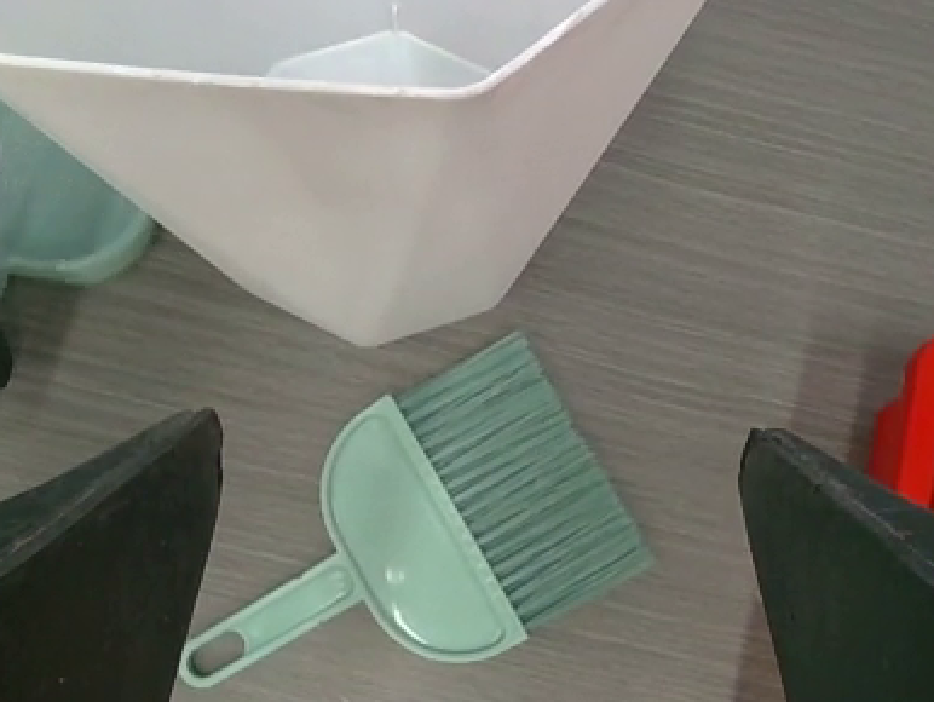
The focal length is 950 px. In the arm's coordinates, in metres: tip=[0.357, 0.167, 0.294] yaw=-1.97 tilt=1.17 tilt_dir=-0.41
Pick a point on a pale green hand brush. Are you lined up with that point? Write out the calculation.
Pale green hand brush: pixel (477, 521)
Where the gripper would land if lowered straight down: (469, 556)
Error right in the image ≈ 0.004 m
Error up in the image ≈ 0.015 m
Image right, in the arm's axes = (cos(yaw), sin(yaw)) = (cos(-1.97), sin(-1.97)) = (-0.389, -0.921)
Image up, in the arm's axes = (-sin(yaw), cos(yaw)) = (0.921, -0.389)
Move = error right × image right + error up × image up = 0.004 × (-0.389, -0.921) + 0.015 × (0.921, -0.389) = (0.012, -0.010) m
Goal = tip + move = (0.357, 0.167) + (0.012, -0.010) = (0.369, 0.157) m
Length of the move = √(0.012² + (-0.010)²) = 0.016 m
Lined up (within 0.02 m)? 0.016 < 0.02, so yes
